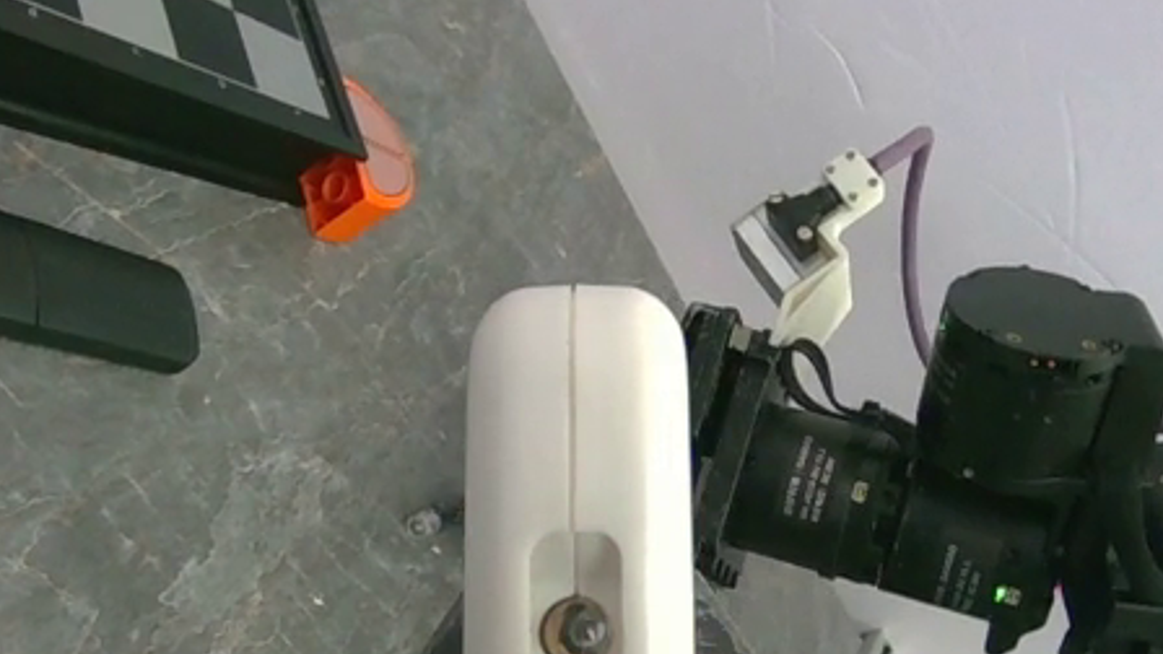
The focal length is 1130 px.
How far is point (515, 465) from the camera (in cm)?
8.4
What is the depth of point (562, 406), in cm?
8.5
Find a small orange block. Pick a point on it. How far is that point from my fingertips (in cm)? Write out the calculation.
Where the fingertips would meet: at (589, 593), depth ≈ 14.9 cm
Small orange block: at (354, 188), depth ≈ 44.7 cm
Ahead = object depth − fingertip depth = 44.7 − 14.9 = 29.8 cm
Right of the fingertips ≈ -9.8 cm
Down from the fingertips ≈ -12.4 cm
Straight-line distance = √(ahead² + right² + down²) = √(29.8² + (-9.8)² + (-12.4)²) = 33.7 cm
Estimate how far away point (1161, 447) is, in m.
0.398
